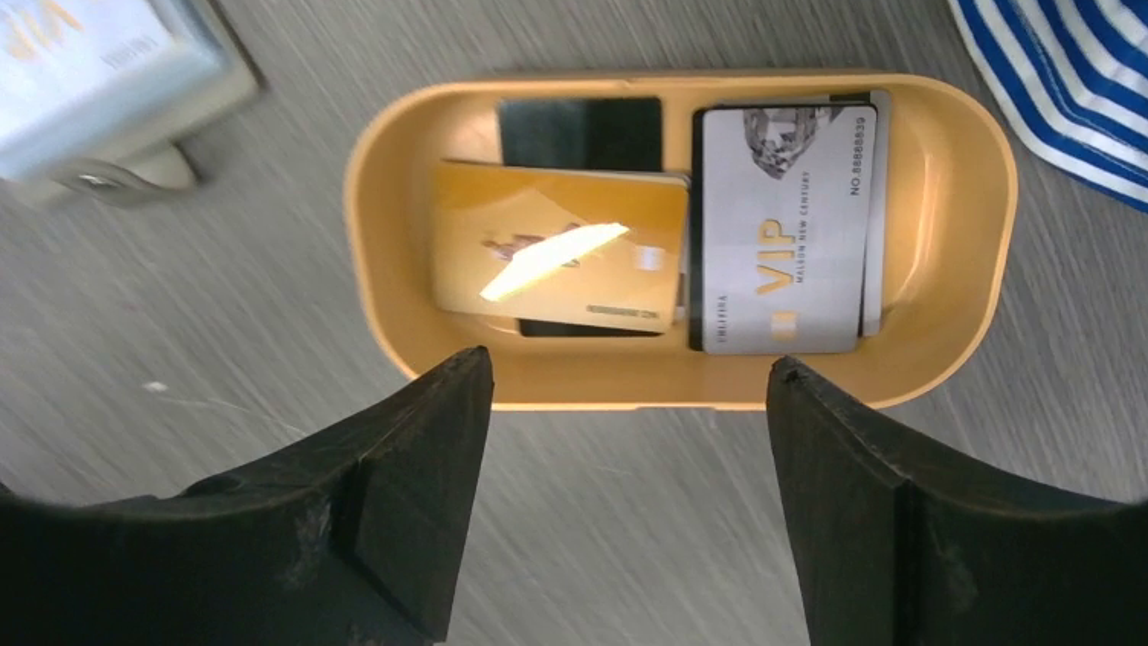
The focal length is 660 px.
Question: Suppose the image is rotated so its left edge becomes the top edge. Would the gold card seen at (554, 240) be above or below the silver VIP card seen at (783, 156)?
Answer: above

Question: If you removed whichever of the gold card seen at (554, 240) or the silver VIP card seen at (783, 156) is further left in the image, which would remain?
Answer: the silver VIP card

